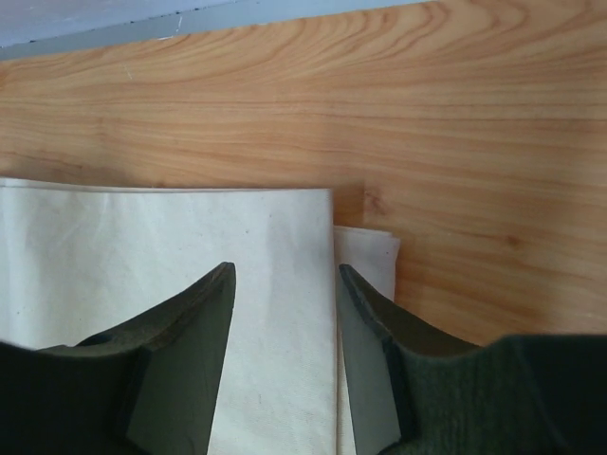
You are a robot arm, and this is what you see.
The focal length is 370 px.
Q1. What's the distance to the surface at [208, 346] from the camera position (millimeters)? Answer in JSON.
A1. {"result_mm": 106}

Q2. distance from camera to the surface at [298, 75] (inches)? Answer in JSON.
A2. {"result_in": 7.3}

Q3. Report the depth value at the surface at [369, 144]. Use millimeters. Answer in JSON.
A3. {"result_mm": 166}

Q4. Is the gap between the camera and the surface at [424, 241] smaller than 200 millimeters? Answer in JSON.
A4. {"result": true}

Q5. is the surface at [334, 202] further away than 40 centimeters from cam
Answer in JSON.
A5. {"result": false}

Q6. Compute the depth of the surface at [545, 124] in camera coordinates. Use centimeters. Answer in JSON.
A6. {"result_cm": 13.1}

